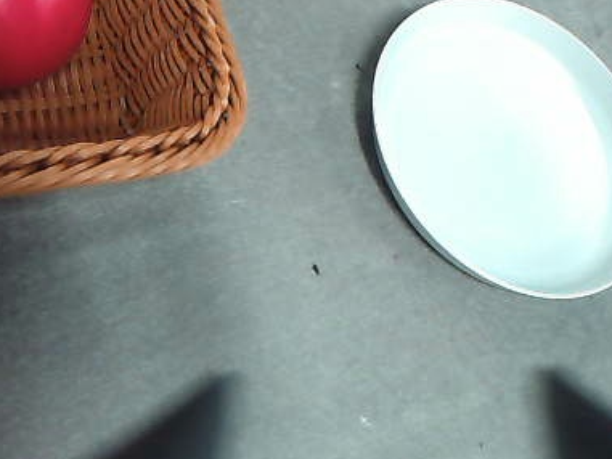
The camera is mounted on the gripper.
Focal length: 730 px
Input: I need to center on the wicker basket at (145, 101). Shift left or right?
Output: Left
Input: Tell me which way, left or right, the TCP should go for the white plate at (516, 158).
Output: Right
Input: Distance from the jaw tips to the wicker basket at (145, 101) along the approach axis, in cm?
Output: 21.0cm
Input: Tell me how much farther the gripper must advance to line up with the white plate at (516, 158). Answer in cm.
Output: 30.0cm
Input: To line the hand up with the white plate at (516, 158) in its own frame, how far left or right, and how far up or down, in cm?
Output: Right 7.3cm, then down 4.6cm
